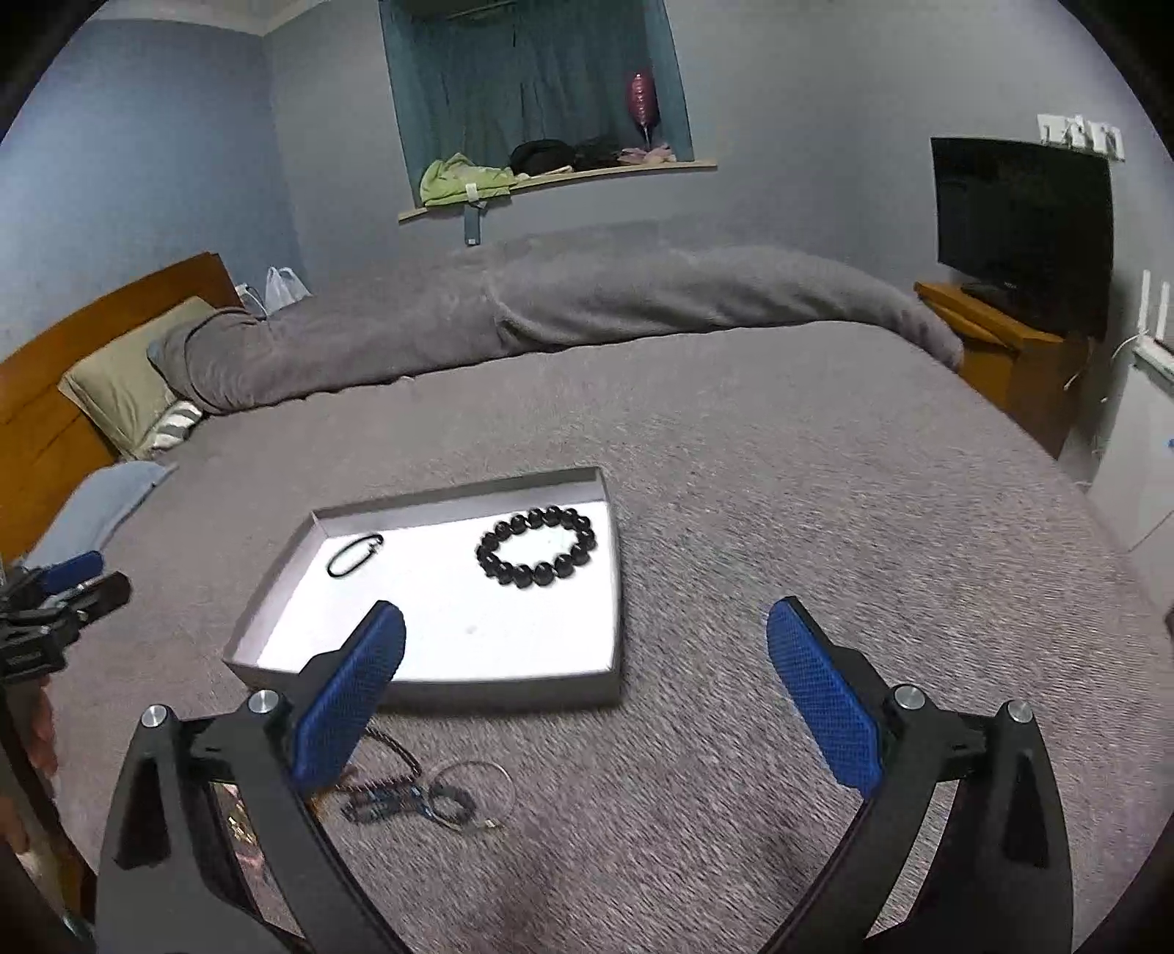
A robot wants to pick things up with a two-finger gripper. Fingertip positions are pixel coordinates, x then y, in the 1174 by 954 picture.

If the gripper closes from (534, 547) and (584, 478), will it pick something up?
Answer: No

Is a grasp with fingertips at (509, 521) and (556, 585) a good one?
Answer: Yes

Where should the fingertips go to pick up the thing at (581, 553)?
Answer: [[530, 595], [586, 513]]

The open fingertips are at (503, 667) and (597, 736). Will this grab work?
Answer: Yes

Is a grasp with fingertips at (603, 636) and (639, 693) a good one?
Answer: No

